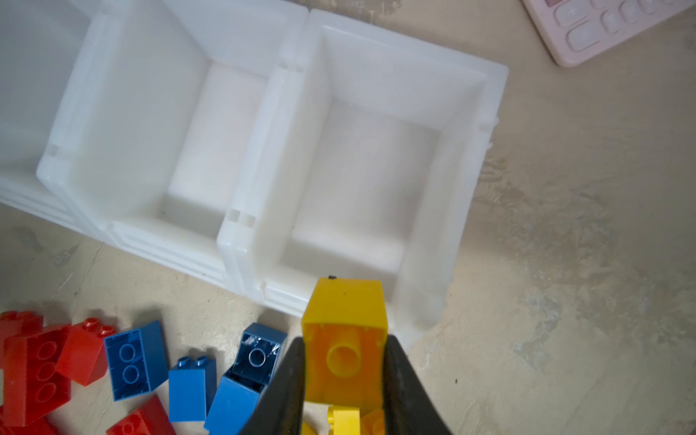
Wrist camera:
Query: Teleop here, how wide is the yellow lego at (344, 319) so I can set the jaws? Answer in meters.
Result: 0.027 m, roughly.
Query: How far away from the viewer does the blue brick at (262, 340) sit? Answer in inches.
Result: The blue brick at (262, 340) sits about 7.8 in away.
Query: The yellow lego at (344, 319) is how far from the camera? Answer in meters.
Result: I'd estimate 0.084 m.
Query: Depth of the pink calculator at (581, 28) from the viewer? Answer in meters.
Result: Estimated at 0.200 m.
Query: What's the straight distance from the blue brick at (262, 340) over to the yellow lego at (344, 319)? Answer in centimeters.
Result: Close to 14.5 cm.
